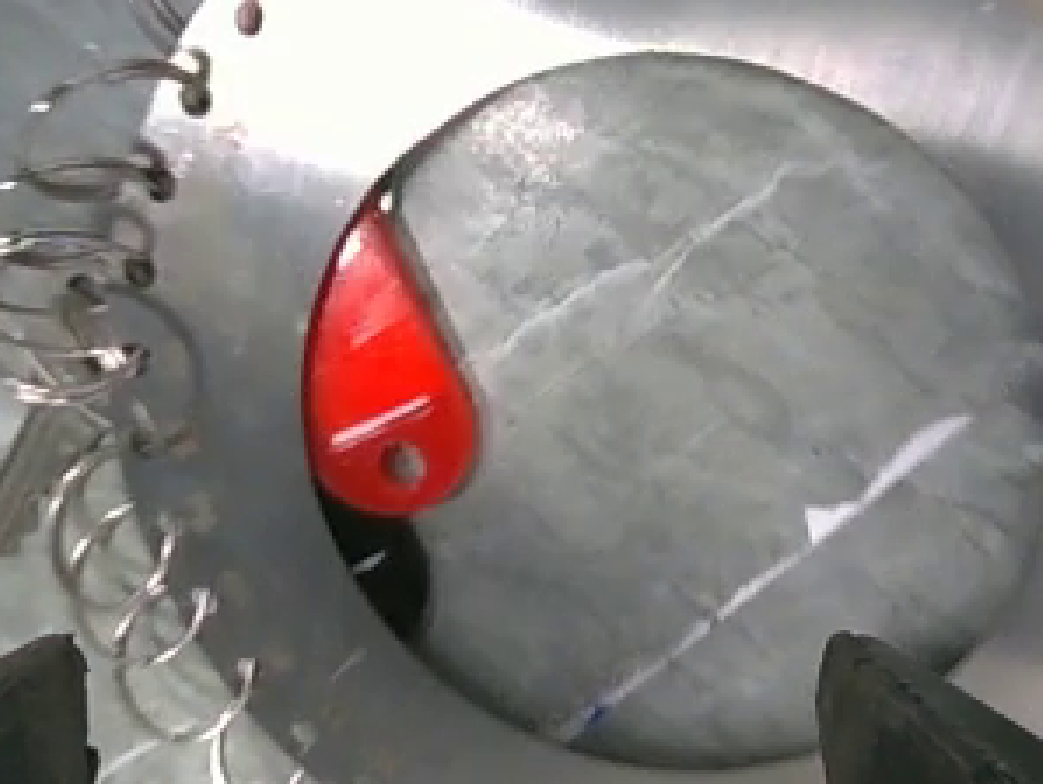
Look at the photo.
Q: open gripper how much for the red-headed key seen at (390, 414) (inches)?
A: 0.8 in.
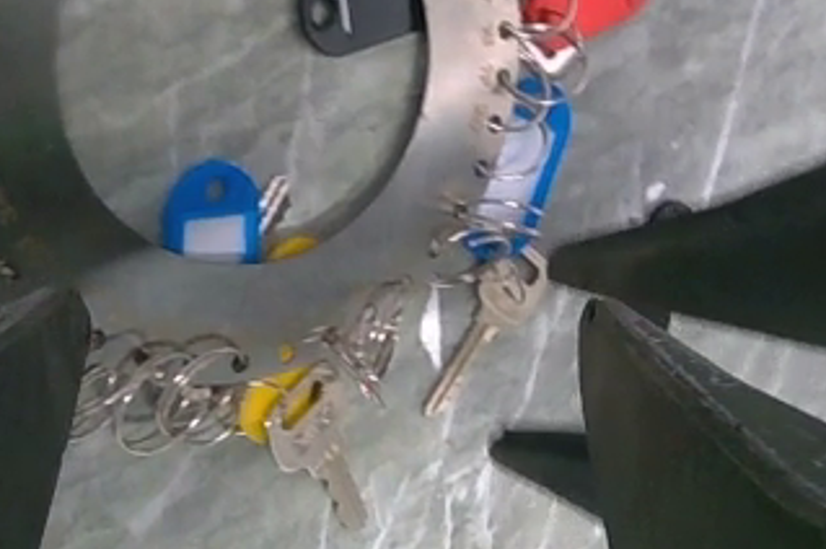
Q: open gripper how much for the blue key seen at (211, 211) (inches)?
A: 0.8 in.
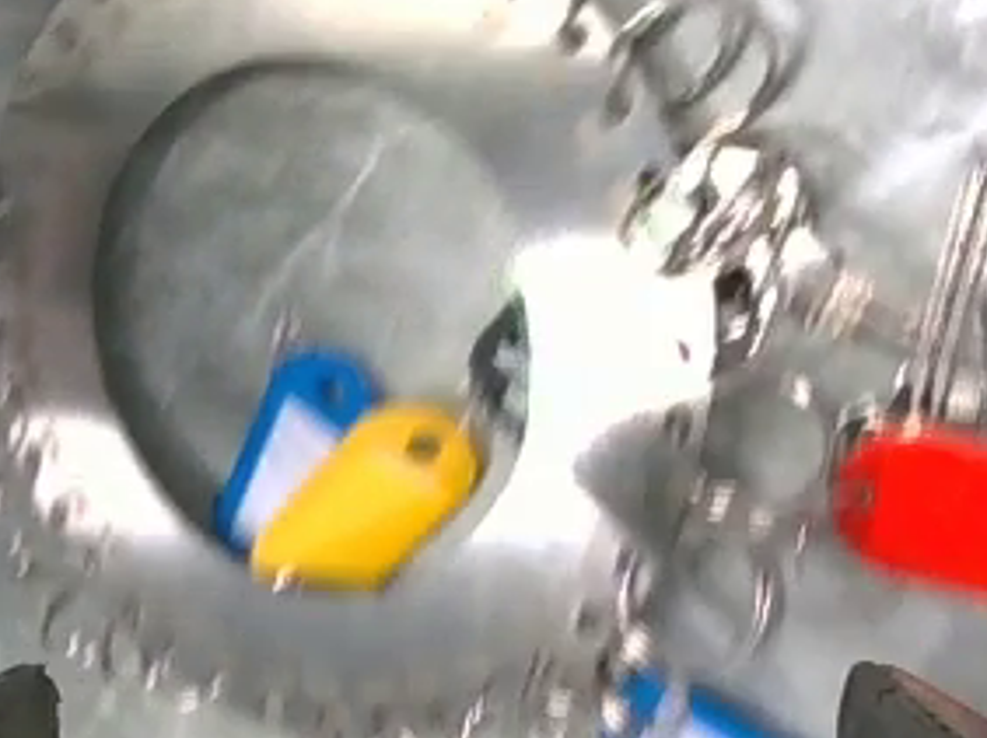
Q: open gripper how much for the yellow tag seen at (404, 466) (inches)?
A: 0.8 in.
